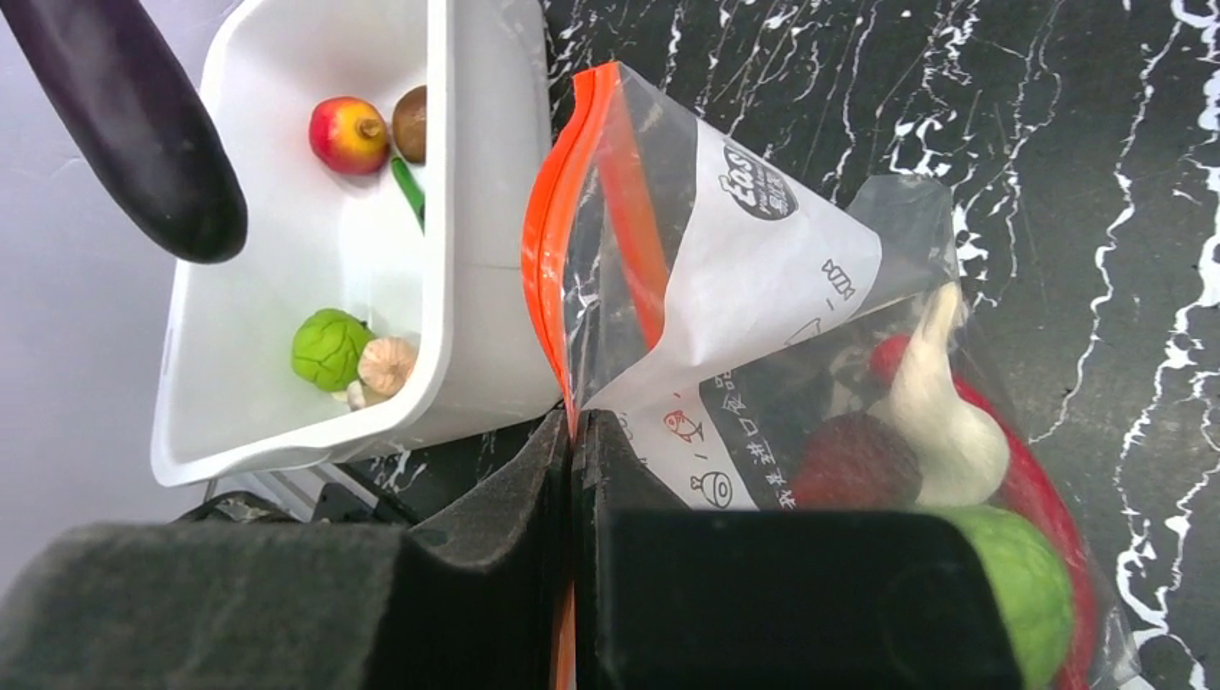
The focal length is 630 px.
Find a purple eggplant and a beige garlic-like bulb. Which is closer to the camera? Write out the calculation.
Purple eggplant: pixel (108, 68), depth: about 22.3 cm
Beige garlic-like bulb: pixel (387, 360), depth: about 49.5 cm
Comparison: 22.3 < 49.5
Closer to the camera: purple eggplant
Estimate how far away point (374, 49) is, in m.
0.579
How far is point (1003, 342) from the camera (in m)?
0.296
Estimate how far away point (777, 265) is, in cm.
14.8
